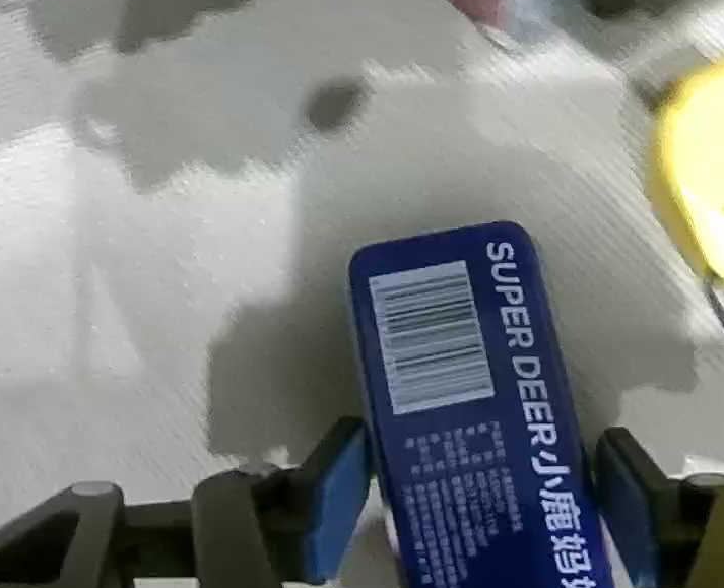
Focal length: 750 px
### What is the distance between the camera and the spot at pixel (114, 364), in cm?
18.4 centimeters

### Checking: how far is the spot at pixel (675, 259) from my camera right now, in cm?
16.9 centimeters

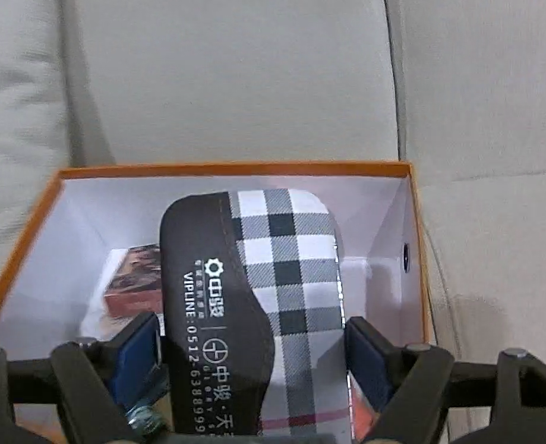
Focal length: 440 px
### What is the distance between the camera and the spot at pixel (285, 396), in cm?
11.8 centimeters

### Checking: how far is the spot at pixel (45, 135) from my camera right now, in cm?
31.0 centimeters

